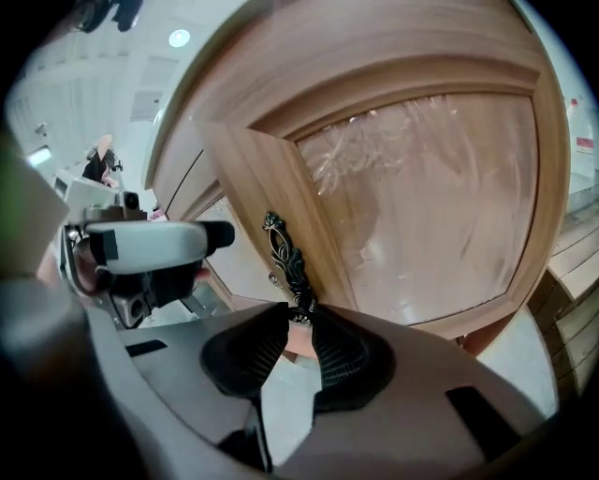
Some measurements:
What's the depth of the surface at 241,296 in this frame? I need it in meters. 0.280m or so.
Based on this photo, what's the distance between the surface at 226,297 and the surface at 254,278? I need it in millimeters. It comes to 151mm.
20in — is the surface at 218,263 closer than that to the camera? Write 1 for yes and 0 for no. 1
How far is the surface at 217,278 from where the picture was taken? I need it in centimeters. Somewhere near 28.6cm.
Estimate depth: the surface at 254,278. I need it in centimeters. Around 22.6cm.
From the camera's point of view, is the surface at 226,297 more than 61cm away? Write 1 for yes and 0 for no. 0
